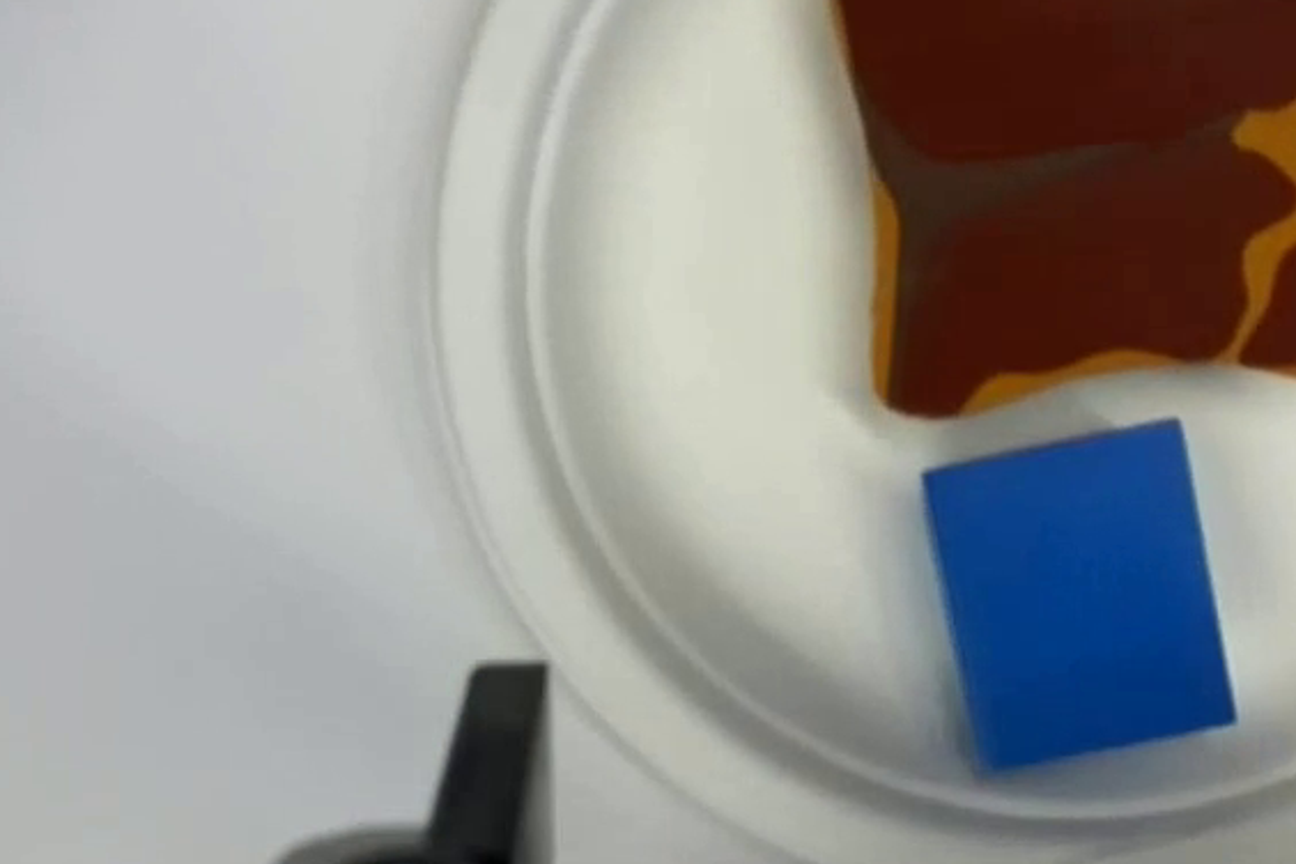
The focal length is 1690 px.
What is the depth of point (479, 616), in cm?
22.3
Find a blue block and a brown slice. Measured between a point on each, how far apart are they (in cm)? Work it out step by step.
Blue block: at (1065, 522), depth ≈ 20.3 cm
Brown slice: at (1216, 155), depth ≈ 20.0 cm
Difference across the image ≈ 4.7 cm
Depth difference = 20.3 − 20.0 = 0.3 cm
Distance = √(difference across the image² + depth difference²) = √(4.7² + 0.3²) = 4.7 cm
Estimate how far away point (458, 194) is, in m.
0.208
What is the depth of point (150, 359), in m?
0.216
